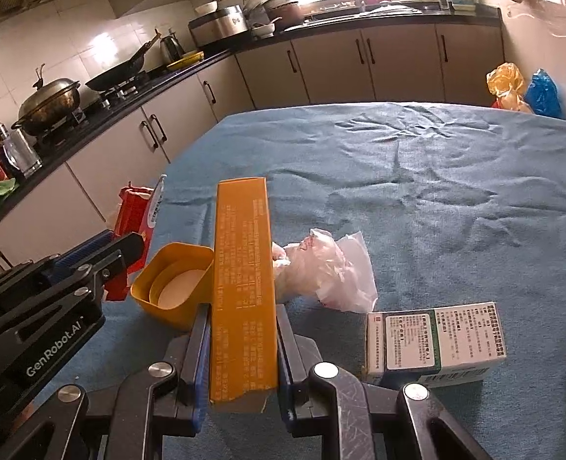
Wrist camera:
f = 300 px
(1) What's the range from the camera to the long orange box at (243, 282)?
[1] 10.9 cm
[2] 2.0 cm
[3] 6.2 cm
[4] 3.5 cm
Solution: 1
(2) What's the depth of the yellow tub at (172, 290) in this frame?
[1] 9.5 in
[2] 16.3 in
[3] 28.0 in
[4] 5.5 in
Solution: 1
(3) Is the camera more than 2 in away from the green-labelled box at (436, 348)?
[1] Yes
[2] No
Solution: 1
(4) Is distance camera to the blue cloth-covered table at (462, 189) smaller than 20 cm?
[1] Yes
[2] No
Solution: 2
